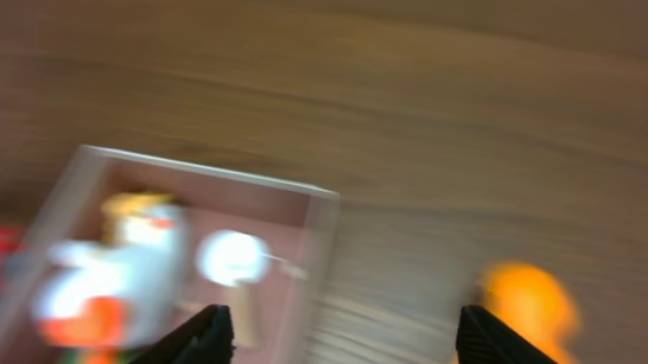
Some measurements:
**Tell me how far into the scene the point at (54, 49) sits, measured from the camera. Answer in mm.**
502 mm

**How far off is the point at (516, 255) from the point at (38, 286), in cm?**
38.7 cm

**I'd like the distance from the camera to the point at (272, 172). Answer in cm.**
40.0 cm

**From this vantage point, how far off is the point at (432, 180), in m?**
0.387 m

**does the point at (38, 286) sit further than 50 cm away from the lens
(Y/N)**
N

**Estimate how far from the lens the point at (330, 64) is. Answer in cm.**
46.9 cm

